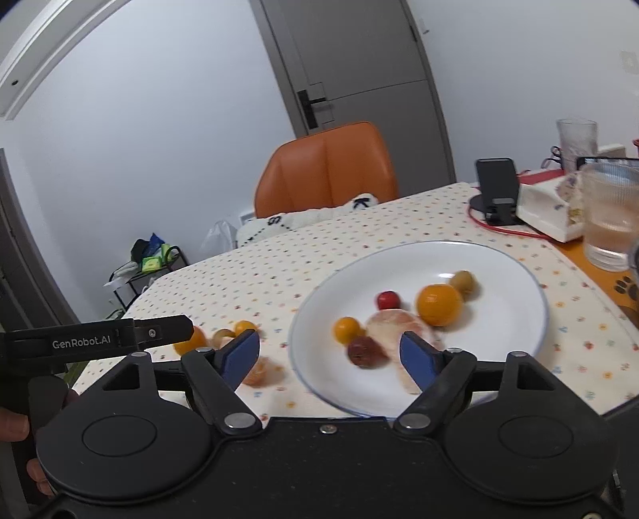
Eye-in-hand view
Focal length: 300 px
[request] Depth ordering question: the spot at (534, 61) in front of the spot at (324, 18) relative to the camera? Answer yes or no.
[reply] yes
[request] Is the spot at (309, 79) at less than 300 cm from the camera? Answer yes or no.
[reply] yes
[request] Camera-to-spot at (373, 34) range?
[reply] 134 cm
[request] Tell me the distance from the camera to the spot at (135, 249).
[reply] 175 cm
